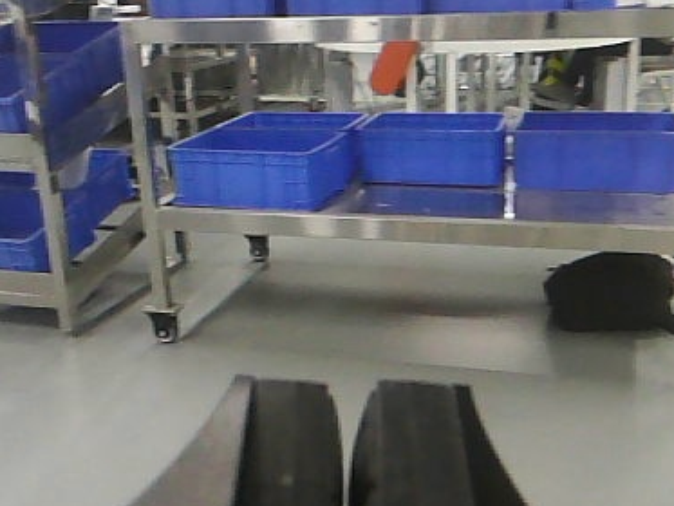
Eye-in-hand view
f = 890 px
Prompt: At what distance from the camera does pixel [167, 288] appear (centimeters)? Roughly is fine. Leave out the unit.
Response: 245

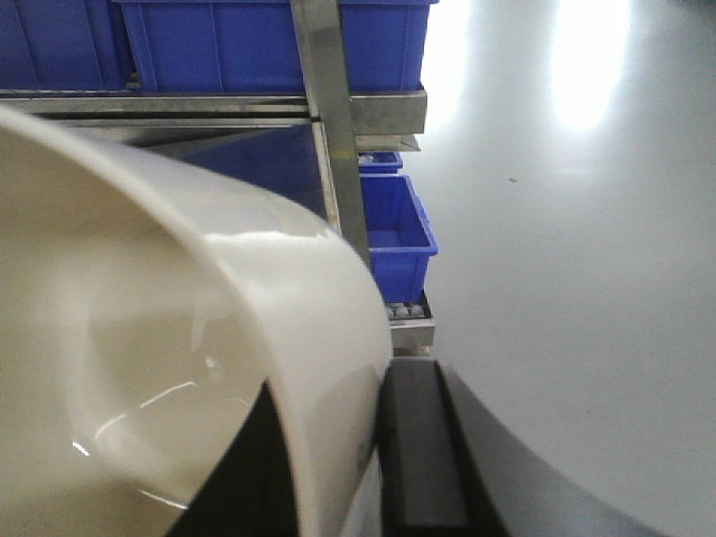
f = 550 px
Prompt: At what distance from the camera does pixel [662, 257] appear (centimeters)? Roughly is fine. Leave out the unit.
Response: 178

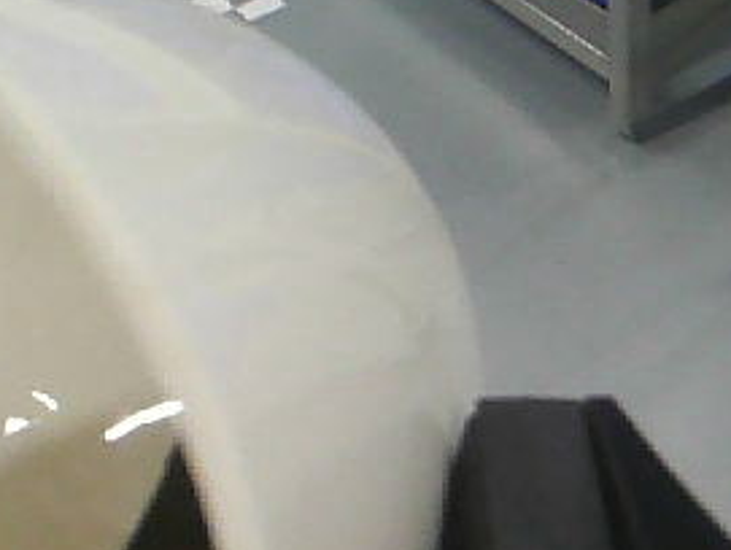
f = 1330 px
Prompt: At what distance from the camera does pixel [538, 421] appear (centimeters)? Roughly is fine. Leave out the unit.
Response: 11

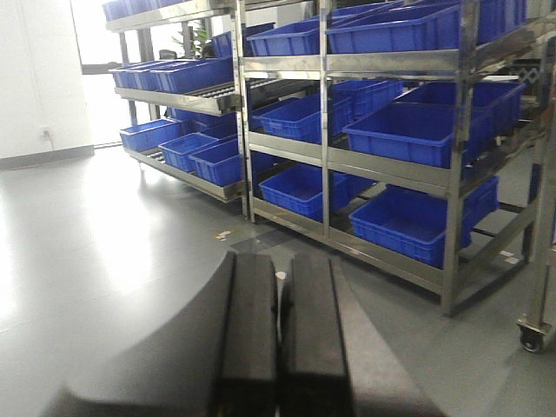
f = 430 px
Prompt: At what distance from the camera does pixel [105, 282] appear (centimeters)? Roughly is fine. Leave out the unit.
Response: 209

